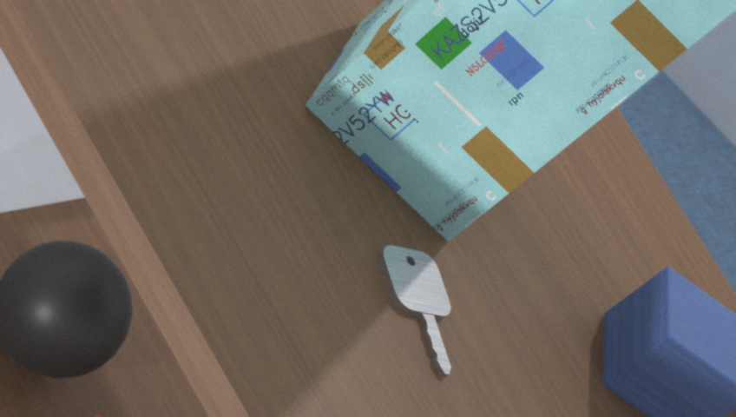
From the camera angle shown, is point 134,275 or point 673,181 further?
point 673,181

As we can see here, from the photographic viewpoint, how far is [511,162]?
2.652 feet

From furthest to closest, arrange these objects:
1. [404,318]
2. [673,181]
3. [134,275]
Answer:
[673,181], [404,318], [134,275]

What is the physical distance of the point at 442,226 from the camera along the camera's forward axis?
2.723 ft

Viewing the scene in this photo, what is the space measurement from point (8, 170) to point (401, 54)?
70.2 cm

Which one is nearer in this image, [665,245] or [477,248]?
[477,248]

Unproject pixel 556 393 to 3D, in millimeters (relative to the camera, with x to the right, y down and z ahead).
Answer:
(66, 65, 826)

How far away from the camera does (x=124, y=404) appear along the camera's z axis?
3.398ft

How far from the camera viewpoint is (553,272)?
2.848ft

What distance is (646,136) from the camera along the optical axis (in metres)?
3.480

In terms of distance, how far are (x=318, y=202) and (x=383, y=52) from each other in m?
0.055

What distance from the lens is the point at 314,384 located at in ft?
2.430

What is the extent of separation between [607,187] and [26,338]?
0.811ft

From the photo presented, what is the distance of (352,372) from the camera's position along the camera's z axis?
757mm

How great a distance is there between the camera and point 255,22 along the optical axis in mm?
831

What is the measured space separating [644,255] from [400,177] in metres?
0.137

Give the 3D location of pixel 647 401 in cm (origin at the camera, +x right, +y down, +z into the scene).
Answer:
(10.0, 6.9, 85.1)
